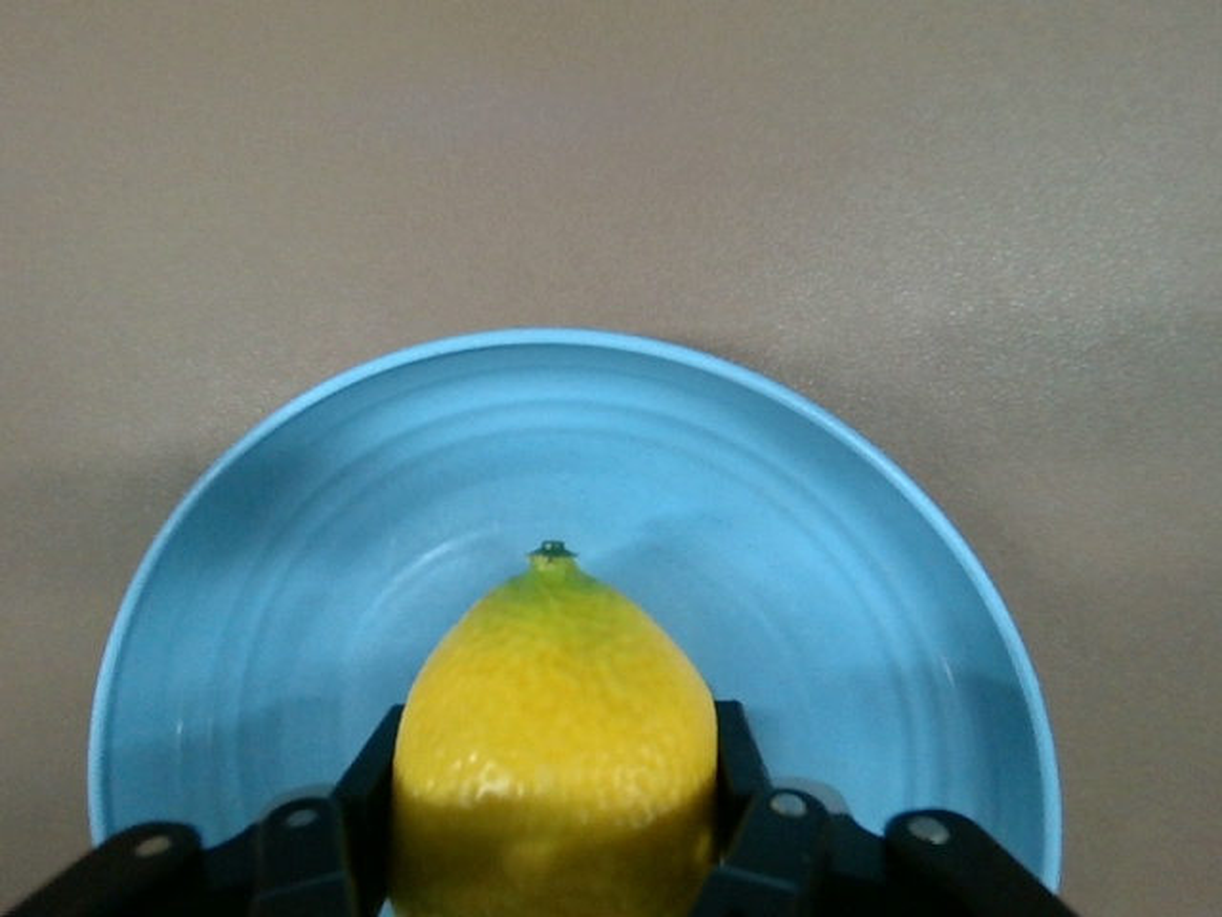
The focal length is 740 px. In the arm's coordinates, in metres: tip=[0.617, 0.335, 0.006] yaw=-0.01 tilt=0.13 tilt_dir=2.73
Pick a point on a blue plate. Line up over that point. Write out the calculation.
Blue plate: pixel (291, 600)
Spot straight below the gripper: (566, 730)
Offset right in the picture ≈ -0.063 m
Offset up in the picture ≈ 0.028 m
Picture right, in the arm's axes = (cos(yaw), sin(yaw)) = (cos(-0.01), sin(-0.01)) = (1.000, -0.010)
Picture up, in the arm's axes = (-sin(yaw), cos(yaw)) = (0.010, 1.000)
Move = offset right × picture right + offset up × picture up = -0.063 × (1.000, -0.010) + 0.028 × (0.010, 1.000) = (-0.063, 0.029) m
Goal = tip + move = (0.617, 0.335) + (-0.063, 0.029) = (0.554, 0.364) m
Length of the move = √((-0.063)² + 0.029²) = 0.069 m
Lined up to begin with (within 0.02 m)? 0.069 ≥ 0.02, so no
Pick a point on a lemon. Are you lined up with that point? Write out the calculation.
Lemon: pixel (558, 744)
Spot straight below the gripper: (566, 730)
Offset right in the picture ≈ 0.008 m
Offset up in the picture ≈ 0.020 m
Picture right, in the arm's axes = (cos(yaw), sin(yaw)) = (cos(-0.01), sin(-0.01)) = (1.000, -0.010)
Picture up, in the arm's axes = (-sin(yaw), cos(yaw)) = (0.010, 1.000)
Move = offset right × picture right + offset up × picture up = 0.008 × (1.000, -0.010) + 0.020 × (0.010, 1.000) = (0.008, 0.020) m
Goal = tip + move = (0.617, 0.335) + (0.008, 0.020) = (0.625, 0.355) m
Length of the move = √(0.008² + 0.020²) = 0.022 m
Lined up (within 0.02 m)? 0.022 ≥ 0.02, so no
